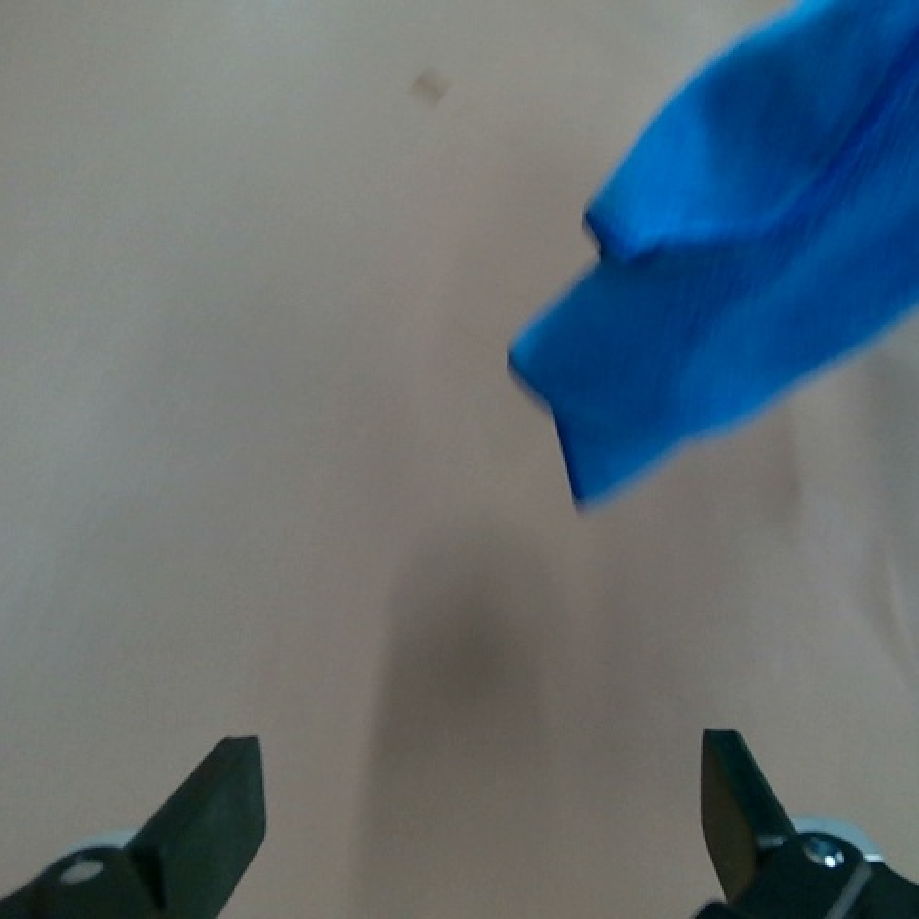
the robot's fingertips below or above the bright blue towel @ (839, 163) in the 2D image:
Below.
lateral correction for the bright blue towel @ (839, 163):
Right: 10.6 centimetres.
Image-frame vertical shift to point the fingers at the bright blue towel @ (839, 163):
Up.
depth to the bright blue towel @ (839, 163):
22.9 centimetres.
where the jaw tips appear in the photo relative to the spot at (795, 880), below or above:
Above.
